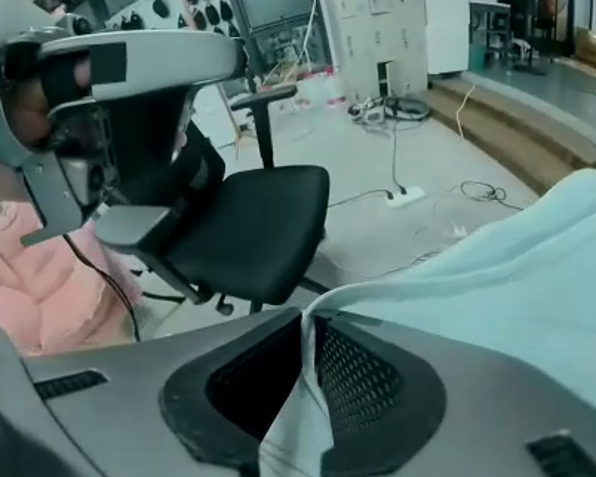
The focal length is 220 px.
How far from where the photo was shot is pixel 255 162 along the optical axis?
185.0 centimetres

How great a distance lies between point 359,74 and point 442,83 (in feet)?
2.97

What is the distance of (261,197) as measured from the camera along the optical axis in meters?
0.74

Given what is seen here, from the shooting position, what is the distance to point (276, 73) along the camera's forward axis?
82.59 inches

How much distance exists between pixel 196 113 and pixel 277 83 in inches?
36.58

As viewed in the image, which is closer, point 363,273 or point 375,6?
point 363,273

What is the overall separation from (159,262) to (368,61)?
7.607 ft

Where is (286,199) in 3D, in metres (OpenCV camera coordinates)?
(-0.036, -0.124, 0.701)

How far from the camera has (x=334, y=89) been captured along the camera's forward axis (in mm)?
1872

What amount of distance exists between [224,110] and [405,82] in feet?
6.21

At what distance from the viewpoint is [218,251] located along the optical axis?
0.64 m

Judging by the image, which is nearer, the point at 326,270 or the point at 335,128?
the point at 326,270

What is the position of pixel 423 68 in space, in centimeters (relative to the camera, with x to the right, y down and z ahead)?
(128.8, -170.2, 168.1)

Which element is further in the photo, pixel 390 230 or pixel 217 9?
pixel 217 9

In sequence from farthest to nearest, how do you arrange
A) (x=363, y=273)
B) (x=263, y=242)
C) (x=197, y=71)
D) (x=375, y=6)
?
(x=375, y=6)
(x=363, y=273)
(x=263, y=242)
(x=197, y=71)

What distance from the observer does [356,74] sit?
1756 millimetres

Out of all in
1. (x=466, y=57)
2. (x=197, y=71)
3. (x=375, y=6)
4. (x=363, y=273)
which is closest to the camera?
(x=197, y=71)

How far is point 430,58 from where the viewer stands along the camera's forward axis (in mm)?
1589

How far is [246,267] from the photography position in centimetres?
57.4

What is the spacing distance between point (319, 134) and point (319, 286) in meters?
1.54

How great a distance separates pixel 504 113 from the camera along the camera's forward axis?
112.6 cm

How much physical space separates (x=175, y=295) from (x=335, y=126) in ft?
6.17

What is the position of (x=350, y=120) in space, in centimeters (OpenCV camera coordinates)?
(51.1, -113.8, 194.1)
